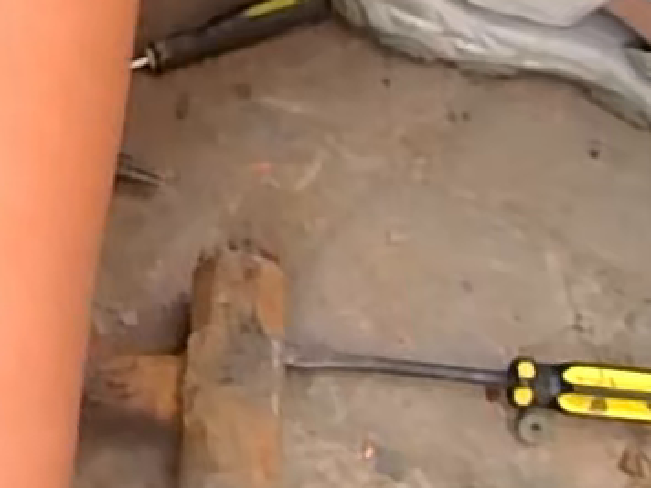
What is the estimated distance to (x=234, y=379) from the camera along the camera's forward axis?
42.7 cm

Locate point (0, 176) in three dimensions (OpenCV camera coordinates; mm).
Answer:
(-68, -14, 253)

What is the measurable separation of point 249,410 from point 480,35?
0.629 feet

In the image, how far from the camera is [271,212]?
0.51 metres

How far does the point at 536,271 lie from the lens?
497 millimetres

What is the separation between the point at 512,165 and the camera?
0.52 m

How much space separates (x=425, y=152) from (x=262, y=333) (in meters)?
0.12

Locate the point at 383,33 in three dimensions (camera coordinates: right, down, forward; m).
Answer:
(0.024, -0.089, 0.528)

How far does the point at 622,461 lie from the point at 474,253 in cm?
10.0

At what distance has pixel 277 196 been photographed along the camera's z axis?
1.670 ft

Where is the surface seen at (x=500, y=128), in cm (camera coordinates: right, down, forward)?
(7.4, -4.9, 52.8)

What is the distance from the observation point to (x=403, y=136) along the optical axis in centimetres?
52.0

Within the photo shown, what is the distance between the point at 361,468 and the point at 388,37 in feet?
0.62

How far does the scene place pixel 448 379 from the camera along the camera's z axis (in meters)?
0.46

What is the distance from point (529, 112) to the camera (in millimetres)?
535

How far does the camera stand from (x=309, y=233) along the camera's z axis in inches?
19.82
